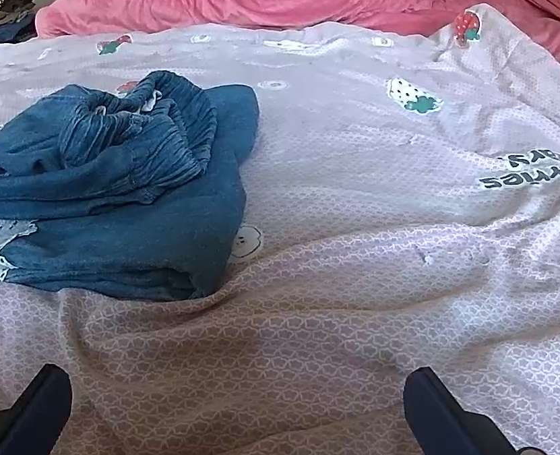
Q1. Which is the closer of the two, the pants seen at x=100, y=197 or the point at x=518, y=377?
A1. point at x=518, y=377

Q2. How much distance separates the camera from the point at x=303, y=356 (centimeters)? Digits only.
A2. 13.5

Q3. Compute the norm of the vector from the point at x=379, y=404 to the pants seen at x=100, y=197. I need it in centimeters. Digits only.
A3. 16.1

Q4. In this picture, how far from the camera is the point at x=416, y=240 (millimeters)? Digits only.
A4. 199

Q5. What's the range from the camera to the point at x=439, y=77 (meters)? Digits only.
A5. 0.450

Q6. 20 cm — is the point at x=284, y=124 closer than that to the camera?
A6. No

